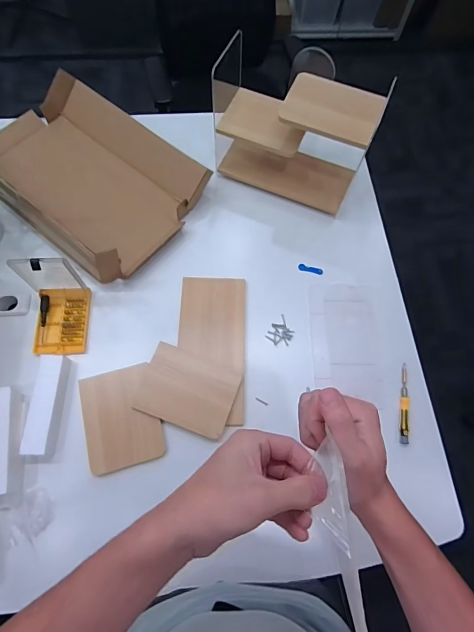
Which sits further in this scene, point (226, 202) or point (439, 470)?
point (226, 202)

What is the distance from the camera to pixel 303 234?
3.020ft

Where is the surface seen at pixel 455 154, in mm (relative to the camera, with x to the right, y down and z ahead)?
(1164, -864, 1910)

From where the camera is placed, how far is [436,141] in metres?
1.94

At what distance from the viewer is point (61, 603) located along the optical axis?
0.25 m

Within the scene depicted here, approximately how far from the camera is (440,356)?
1634 millimetres

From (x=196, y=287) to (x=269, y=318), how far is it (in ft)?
0.62

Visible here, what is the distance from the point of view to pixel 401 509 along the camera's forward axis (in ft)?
1.06

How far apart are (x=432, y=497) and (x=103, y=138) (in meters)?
1.16

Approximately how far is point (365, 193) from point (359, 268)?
0.23 meters

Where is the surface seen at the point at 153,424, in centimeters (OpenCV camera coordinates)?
(-17.4, 22.6, 74.7)

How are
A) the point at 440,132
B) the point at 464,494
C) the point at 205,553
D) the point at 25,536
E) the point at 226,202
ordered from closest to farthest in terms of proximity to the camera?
1. the point at 205,553
2. the point at 25,536
3. the point at 226,202
4. the point at 464,494
5. the point at 440,132

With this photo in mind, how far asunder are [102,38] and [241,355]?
7.176 feet

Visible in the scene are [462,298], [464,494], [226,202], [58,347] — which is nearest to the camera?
[58,347]

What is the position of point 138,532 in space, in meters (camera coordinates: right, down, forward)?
(-0.072, 0.159, 0.262)

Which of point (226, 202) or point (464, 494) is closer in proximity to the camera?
point (226, 202)

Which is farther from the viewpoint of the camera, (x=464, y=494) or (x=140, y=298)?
(x=464, y=494)

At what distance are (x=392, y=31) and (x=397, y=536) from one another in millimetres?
2669

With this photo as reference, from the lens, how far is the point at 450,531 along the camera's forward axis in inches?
26.34

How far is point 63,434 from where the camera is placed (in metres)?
0.75

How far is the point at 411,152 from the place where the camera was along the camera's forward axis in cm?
196.7

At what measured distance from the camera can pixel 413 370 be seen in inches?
31.18

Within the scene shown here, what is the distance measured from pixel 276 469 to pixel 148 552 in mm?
124
